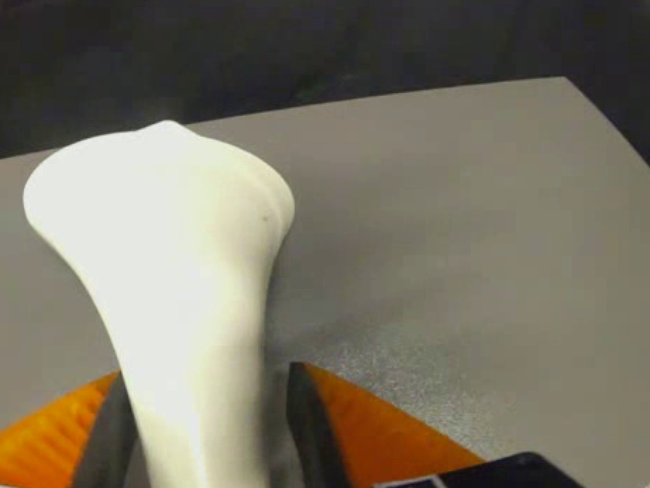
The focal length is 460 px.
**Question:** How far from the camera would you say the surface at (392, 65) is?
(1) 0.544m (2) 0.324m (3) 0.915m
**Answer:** (3) 0.915m

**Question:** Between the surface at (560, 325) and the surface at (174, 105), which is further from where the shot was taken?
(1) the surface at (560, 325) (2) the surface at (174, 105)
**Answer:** (2) the surface at (174, 105)

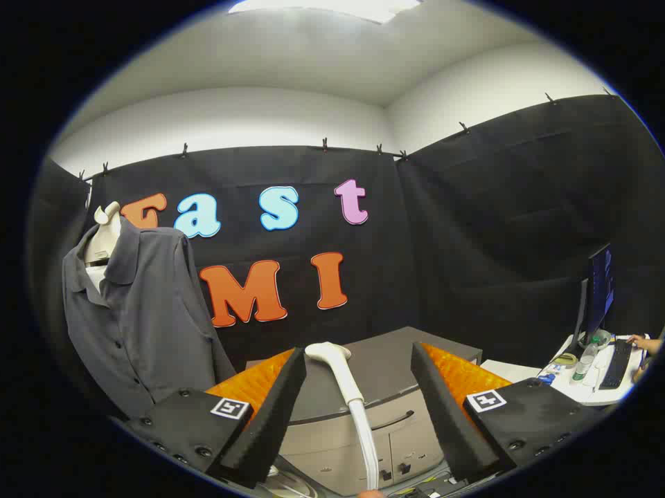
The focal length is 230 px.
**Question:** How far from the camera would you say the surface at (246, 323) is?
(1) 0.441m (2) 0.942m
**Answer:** (2) 0.942m

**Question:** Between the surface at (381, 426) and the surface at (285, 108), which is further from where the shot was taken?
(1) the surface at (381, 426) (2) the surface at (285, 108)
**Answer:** (2) the surface at (285, 108)

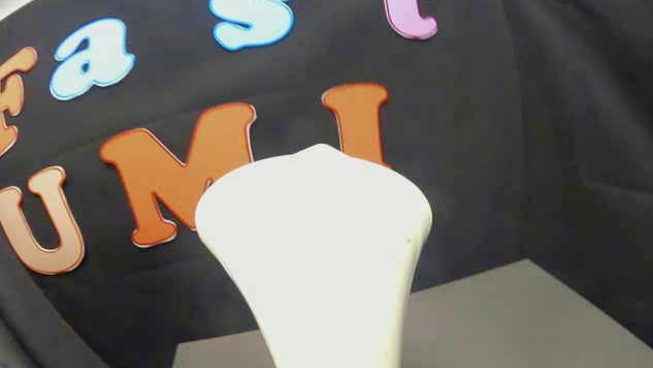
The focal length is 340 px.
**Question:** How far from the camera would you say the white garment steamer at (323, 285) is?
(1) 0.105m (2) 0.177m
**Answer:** (1) 0.105m

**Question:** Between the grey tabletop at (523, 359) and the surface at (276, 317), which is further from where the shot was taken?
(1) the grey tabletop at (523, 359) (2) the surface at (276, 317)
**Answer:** (1) the grey tabletop at (523, 359)

